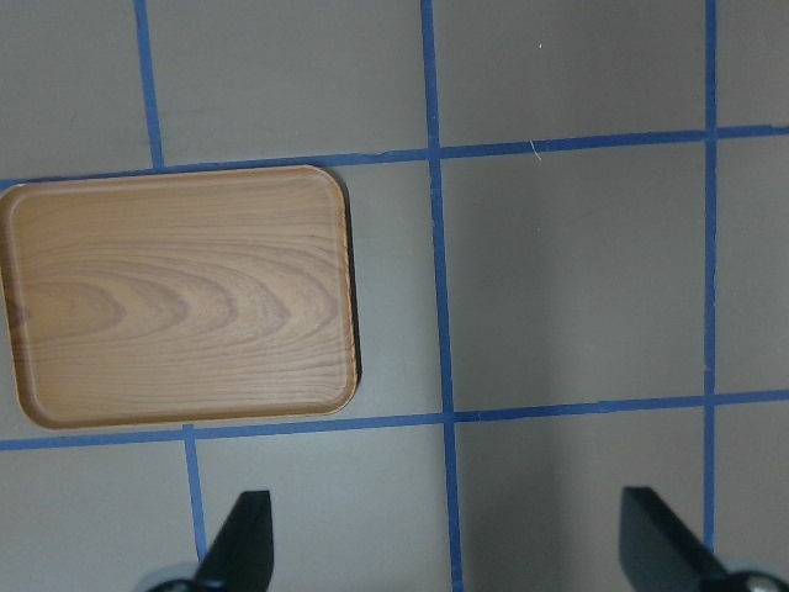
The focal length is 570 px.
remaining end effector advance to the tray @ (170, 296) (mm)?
~356 mm

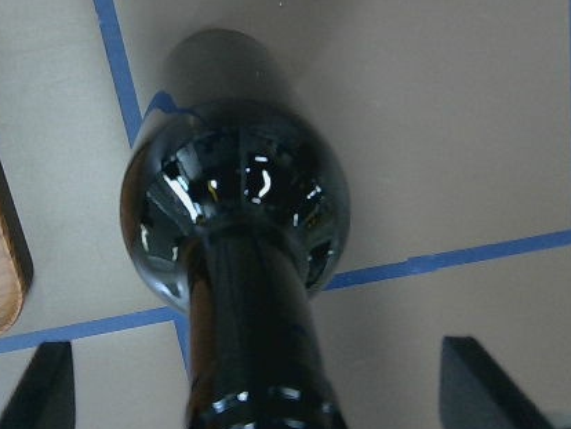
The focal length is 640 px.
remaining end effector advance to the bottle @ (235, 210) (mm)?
~16 mm

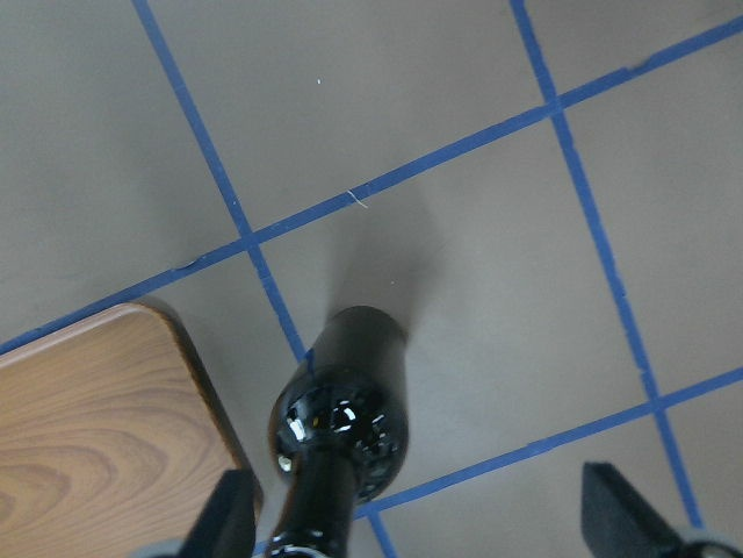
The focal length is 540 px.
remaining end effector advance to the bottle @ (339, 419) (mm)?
~92 mm

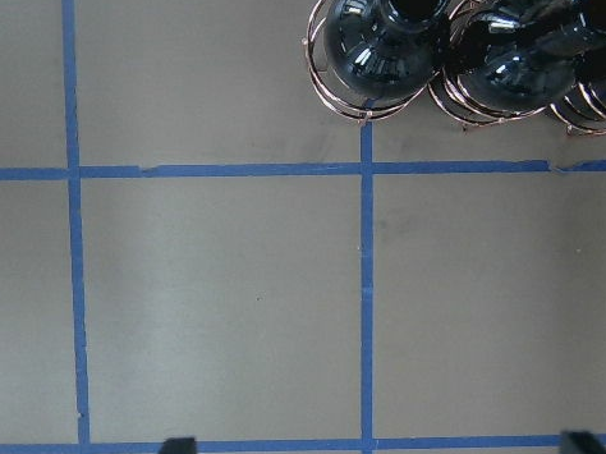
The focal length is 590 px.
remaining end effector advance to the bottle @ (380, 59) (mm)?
~179 mm

